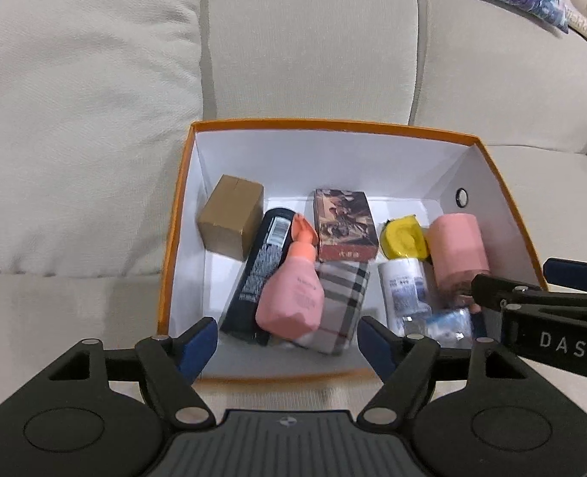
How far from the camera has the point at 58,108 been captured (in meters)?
0.243

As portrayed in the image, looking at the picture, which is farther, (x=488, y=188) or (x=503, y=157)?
(x=503, y=157)

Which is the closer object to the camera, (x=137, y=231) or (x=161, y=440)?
(x=161, y=440)

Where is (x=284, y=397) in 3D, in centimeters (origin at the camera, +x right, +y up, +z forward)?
(-0.8, -13.9, 25.6)

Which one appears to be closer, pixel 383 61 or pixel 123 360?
pixel 123 360

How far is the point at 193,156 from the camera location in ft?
0.879

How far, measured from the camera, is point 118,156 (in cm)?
27.1

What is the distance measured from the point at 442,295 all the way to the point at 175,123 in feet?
1.032

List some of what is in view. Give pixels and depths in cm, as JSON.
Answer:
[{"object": "pink pump bottle", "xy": [292, 295], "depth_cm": 24.2}, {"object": "orange-rimmed box", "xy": [174, 234], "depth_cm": 20.7}, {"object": "plaid box", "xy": [339, 303], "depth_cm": 28.0}, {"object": "black bottle", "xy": [262, 269], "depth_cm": 28.6}]

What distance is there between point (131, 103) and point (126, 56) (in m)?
0.055

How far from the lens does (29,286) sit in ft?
0.969

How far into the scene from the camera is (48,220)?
26.7 cm

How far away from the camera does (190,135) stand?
10.19 inches

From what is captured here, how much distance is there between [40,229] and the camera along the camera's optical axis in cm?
27.0

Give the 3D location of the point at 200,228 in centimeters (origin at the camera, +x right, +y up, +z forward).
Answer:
(-8.5, 1.0, 28.6)

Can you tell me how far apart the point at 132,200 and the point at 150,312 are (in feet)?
0.369

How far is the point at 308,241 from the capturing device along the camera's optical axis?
286mm

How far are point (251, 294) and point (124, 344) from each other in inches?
5.62
